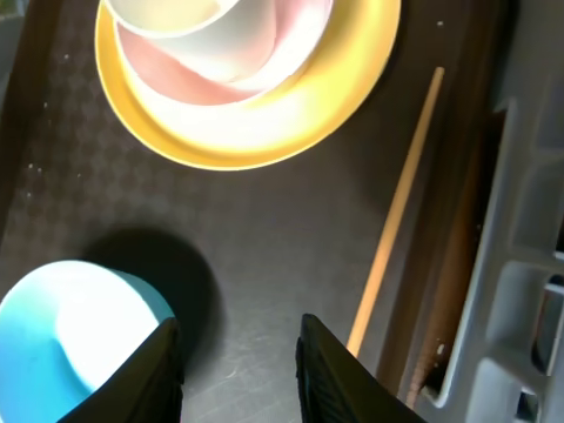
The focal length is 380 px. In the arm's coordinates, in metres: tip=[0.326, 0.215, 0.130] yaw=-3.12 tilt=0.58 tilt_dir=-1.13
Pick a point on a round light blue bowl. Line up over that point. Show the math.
Round light blue bowl: at (80, 309)
Spot straight below the gripper: (292, 289)
Gap right in the picture ≈ -0.140 m
Gap up in the picture ≈ -0.017 m
Picture right, in the arm's axes = (cos(yaw), sin(yaw)) = (cos(-3.12), sin(-3.12)) = (-1.000, -0.022)
Picture up, in the arm's axes = (-sin(yaw), cos(yaw)) = (0.022, -1.000)
Move = gap right × picture right + gap up × picture up = -0.140 × (-1.000, -0.022) + (-0.017) × (0.022, -1.000) = (0.140, 0.020) m
Target = tip + move = (0.326, 0.215) + (0.140, 0.020) = (0.466, 0.235) m
Length of the move = √(0.140² + 0.020²) = 0.141 m
Lined up to begin with (within 0.02 m)? 0.141 ≥ 0.02, so no
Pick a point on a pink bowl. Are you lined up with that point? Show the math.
Pink bowl: at (178, 82)
Spot straight below the gripper: (292, 289)
Gap right in the picture ≈ -0.057 m
Gap up in the picture ≈ 0.115 m
Picture right, in the arm's axes = (cos(yaw), sin(yaw)) = (cos(-3.12), sin(-3.12)) = (-1.000, -0.022)
Picture up, in the arm's axes = (-sin(yaw), cos(yaw)) = (0.022, -1.000)
Move = gap right × picture right + gap up × picture up = -0.057 × (-1.000, -0.022) + 0.115 × (0.022, -1.000) = (0.060, -0.114) m
Target = tip + move = (0.326, 0.215) + (0.060, -0.114) = (0.386, 0.101) m
Length of the move = √(0.060² + (-0.114)²) = 0.129 m
Lined up (within 0.02 m)? 0.129 ≥ 0.02, so no
